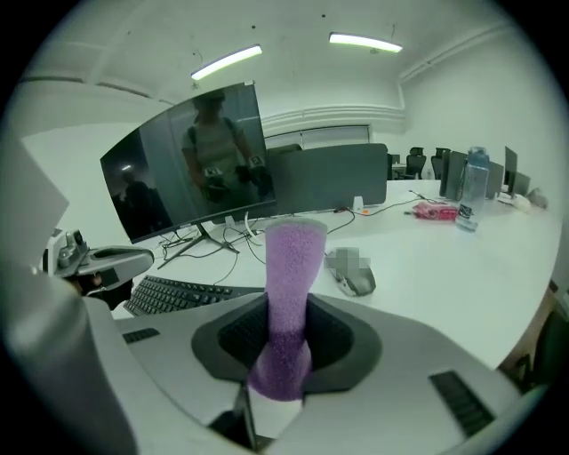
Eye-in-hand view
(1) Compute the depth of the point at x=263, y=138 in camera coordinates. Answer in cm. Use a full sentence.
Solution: From where the picture was taken, the point at x=263, y=138 is about 32.2 centimetres away.
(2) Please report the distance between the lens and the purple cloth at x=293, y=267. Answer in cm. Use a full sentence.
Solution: The estimated depth of the purple cloth at x=293, y=267 from the camera is 9.6 centimetres.
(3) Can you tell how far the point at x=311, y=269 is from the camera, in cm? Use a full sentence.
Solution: The range from the camera to the point at x=311, y=269 is 9.8 centimetres.
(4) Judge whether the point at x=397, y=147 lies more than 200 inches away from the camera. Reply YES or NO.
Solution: NO
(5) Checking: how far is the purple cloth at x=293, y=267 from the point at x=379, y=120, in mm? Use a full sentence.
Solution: The point at x=379, y=120 lies at a distance from the purple cloth at x=293, y=267 of about 3949 millimetres.
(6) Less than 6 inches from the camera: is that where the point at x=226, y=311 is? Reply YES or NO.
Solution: YES
